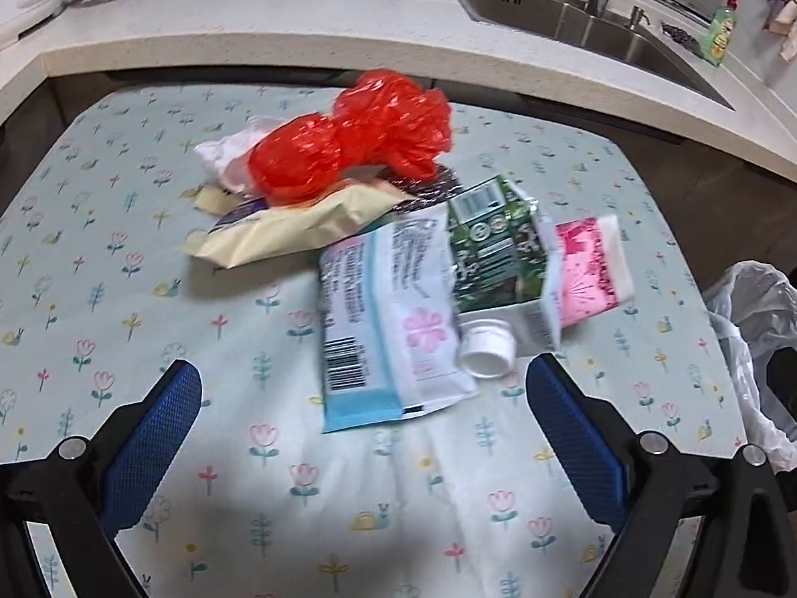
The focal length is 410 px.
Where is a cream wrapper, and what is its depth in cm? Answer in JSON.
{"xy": [292, 228], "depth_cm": 22.7}
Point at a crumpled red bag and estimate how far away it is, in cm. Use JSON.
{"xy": [366, 140], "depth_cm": 26.5}
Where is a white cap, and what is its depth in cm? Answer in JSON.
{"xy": [486, 348], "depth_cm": 18.7}
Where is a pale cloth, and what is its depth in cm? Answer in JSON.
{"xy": [239, 475], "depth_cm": 18.6}
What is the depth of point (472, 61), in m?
0.407
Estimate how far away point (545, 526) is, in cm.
17.3
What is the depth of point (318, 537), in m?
0.168
